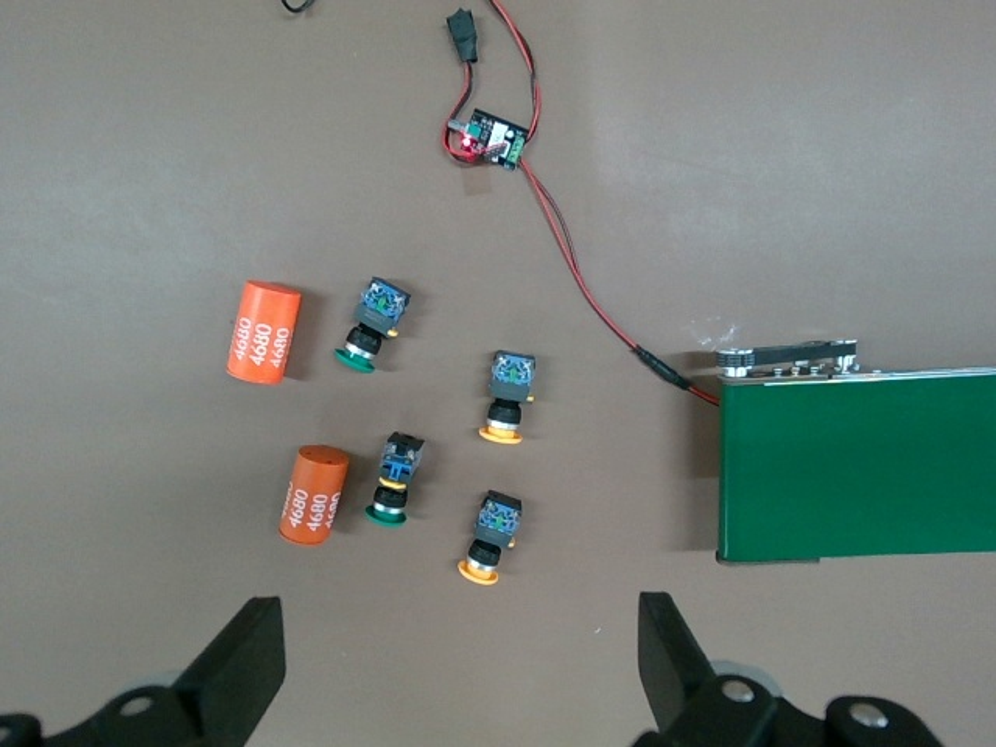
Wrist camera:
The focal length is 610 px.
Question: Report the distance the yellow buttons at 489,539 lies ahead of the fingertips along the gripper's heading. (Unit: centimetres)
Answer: ~37cm.

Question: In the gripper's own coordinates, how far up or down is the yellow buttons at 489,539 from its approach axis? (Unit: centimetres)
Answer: Down by 11cm.

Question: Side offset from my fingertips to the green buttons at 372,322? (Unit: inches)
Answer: Left by 4in.

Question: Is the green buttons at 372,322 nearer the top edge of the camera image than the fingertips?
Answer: Yes.

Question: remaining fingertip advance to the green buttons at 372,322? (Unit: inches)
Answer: ~14in.

